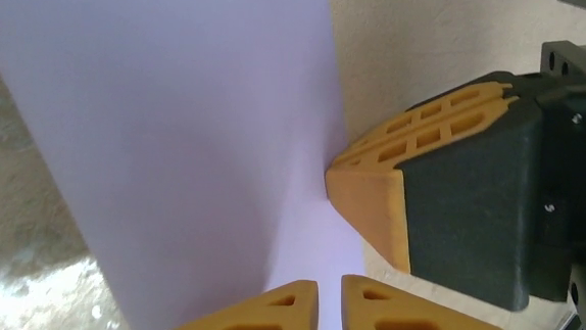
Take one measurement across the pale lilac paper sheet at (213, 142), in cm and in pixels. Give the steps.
True span ≈ 8.7 cm
Opposite edges: (48, 164), (343, 125)
Apparent span = √((343 − 48)² + (164 − 125)²) = 298 px
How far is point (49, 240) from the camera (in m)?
0.090
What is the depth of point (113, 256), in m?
0.101
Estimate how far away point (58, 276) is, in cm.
9.3
